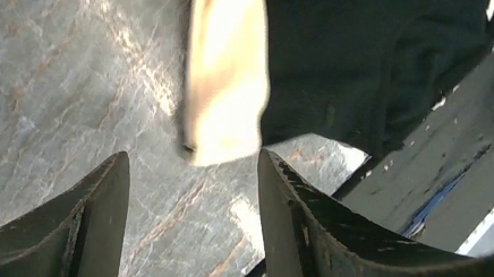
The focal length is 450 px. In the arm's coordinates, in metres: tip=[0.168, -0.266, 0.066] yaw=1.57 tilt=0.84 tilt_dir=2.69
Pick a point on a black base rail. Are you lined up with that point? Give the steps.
Black base rail: at (463, 141)
Spot straight below the gripper: (138, 133)
Gap right in the picture ≈ 0.236 m
Gap up in the picture ≈ -0.029 m
Picture right, in the arm's axes = (cos(yaw), sin(yaw)) = (cos(1.57), sin(1.57)) = (0.001, 1.000)
Picture up, in the arm's axes = (-sin(yaw), cos(yaw)) = (-1.000, 0.001)
Move = gap right × picture right + gap up × picture up = 0.236 × (0.001, 1.000) + (-0.029) × (-1.000, 0.001) = (0.029, 0.236) m
Target = tip + move = (0.168, -0.266) + (0.029, 0.236) = (0.197, -0.030) m
Distance to move = √(0.029² + 0.236²) = 0.238 m
Lined up (within 0.02 m)? 0.238 ≥ 0.02, so no
